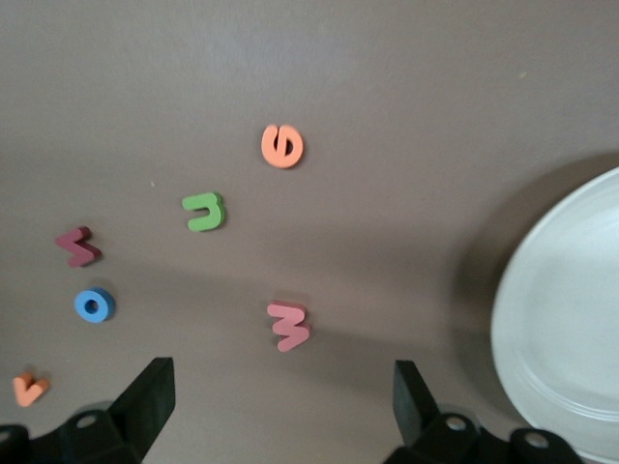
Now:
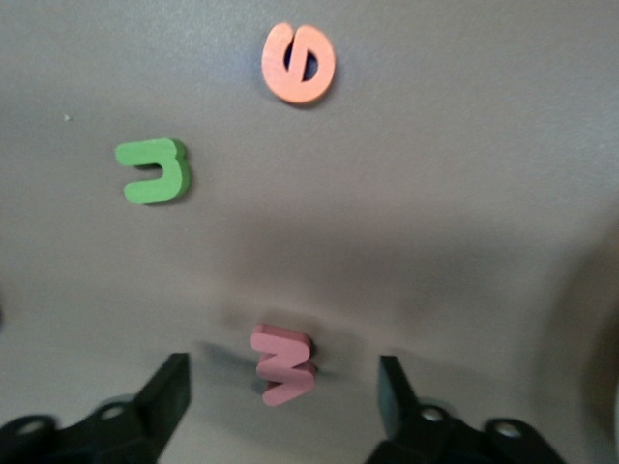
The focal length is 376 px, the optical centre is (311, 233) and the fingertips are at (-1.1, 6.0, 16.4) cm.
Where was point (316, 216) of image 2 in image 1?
[301, 231]
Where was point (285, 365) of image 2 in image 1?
[290, 324]
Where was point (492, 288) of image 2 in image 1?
[414, 266]
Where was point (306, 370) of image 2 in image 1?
[303, 327]
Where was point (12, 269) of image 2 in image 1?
[123, 275]
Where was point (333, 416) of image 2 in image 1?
[323, 356]
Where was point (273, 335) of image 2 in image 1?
[281, 306]
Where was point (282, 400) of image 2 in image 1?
[290, 347]
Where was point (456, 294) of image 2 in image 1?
[392, 273]
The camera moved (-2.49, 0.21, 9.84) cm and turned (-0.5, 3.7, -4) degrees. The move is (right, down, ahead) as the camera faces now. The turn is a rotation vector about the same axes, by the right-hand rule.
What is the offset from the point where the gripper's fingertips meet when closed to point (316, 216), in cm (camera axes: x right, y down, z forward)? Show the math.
Same point in image 1: (301, 231)
Lens distortion: small
With the camera's turn undone = (301, 231) rotated by (0.5, -3.7, 4) degrees = (277, 226)
Disparity in x = 277 - 316 = -39 px
Pixels from centre = 277 - 311 = -34 px
Depth = (focal length * move right - pixels from centre * move ahead) / disparity = (376 * (-2.49) - (-34) * 9.84) / (-39) = (-936.24 - (-334.56)) / (-39) = -601.68 / (-39) = 15.4 cm
Right of the camera = (x - centre x) * depth / focal length = (316 - 311) * 15.4 / 376 = 0.2 cm
Down from the camera = (y - centre y) * depth / focal length = (216 - 233) * 15.4 / 376 = -0.7 cm
From the fingertips = (right, down, depth) - fingertips = (0.2, -0.7, 15.4) - (-1.1, 6.0, 16.4) = (1.3, -6.7, -1.0) cm
Between the fingers? no
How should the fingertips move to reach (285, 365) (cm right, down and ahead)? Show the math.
Same point in image 1: (290, 324)
Lens distortion: small
With the camera's turn undone = (290, 324) rotated by (0.5, -3.7, 4) degrees = (259, 319)
Disparity in y = 319 - 365 = -46 px
Pixels from centre = 319 - 233 = 86 px
Depth = (focal length * move down - pixels from centre * move ahead) / disparity = (376 * 0.21 - 86 * 9.84) / (-46) = (78.96 - 846.24) / (-46) = -767.28 / (-46) = 16.7 cm
Right of the camera = (x - centre x) * depth / focal length = (285 - 311) * 16.7 / 376 = -1.2 cm
Down from the camera = (y - centre y) * depth / focal length = (365 - 233) * 16.7 / 376 = 5.9 cm
From the fingertips = (right, down, depth) - fingertips = (-1.2, 5.9, 16.7) - (-1.1, 6.0, 16.4) = (-0.1, -0.1, 0.3) cm
Between the fingers? yes
